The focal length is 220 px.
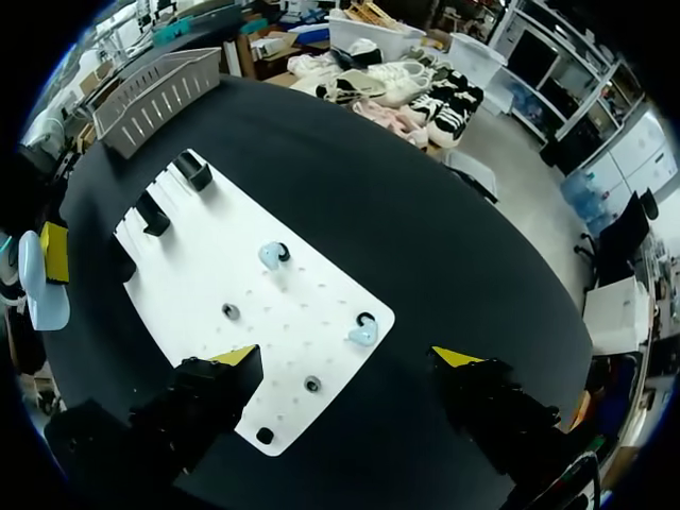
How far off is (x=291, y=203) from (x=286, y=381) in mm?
149

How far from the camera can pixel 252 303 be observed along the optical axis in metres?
0.159

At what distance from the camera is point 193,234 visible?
169 millimetres

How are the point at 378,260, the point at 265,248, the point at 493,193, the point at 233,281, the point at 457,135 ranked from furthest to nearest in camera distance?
the point at 493,193, the point at 457,135, the point at 378,260, the point at 233,281, the point at 265,248

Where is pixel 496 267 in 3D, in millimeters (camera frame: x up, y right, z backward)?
(-1, 159, -196)

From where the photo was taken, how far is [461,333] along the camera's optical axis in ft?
0.568

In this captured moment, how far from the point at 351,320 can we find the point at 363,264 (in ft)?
0.156

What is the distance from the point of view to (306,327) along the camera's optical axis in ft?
0.518

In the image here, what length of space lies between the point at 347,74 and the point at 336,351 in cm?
67.5

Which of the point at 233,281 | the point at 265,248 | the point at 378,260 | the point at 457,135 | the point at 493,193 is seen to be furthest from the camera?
the point at 493,193

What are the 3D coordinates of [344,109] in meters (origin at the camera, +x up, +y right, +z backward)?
(0.205, 0.000, -0.242)

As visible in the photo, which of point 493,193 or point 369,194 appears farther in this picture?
point 493,193

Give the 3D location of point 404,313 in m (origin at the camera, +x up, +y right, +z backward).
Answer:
(-0.038, 0.048, -0.174)

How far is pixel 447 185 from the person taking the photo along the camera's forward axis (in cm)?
21.8

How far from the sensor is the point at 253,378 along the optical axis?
0.090 meters

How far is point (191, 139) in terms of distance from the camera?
0.212 m

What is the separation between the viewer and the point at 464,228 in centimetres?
20.4

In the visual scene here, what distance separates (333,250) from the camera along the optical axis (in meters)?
0.183

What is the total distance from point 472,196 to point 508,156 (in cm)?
199.2

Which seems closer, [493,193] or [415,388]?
[415,388]

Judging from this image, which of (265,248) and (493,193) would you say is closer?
(265,248)

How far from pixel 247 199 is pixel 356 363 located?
0.167m
